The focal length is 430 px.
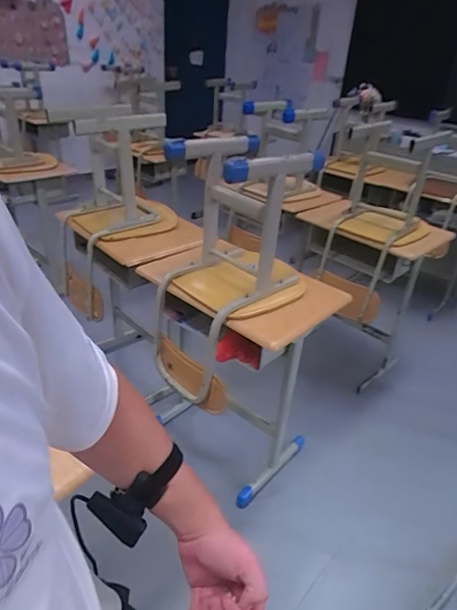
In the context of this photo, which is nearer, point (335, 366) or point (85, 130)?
point (85, 130)

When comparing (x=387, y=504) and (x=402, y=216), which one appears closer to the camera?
(x=387, y=504)

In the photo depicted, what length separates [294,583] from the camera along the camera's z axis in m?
1.383

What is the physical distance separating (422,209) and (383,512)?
180.6cm

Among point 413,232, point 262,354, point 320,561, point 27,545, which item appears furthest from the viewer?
point 413,232

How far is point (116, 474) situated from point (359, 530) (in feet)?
4.578

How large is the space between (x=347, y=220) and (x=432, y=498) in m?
1.206

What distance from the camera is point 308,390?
203.4 centimetres

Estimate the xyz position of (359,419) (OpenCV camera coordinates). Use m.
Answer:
(0.602, 0.525, 1.966)

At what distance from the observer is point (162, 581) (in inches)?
50.13

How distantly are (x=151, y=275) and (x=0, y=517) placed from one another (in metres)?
1.281

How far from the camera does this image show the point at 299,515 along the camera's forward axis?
1588mm

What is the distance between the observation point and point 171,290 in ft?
4.539

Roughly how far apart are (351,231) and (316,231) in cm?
22.0

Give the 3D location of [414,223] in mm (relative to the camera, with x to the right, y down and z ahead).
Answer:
(832, -361, 1906)

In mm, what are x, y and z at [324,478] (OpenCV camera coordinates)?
(390, 701, 1727)

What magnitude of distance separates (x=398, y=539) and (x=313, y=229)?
1.363m

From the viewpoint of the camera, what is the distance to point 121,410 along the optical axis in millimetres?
456

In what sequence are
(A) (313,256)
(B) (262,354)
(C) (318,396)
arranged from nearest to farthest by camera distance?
(B) (262,354)
(C) (318,396)
(A) (313,256)

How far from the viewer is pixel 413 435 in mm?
1884

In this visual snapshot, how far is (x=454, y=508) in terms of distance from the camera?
158.4 centimetres

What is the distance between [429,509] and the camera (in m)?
1.595

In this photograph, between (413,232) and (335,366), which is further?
(335,366)
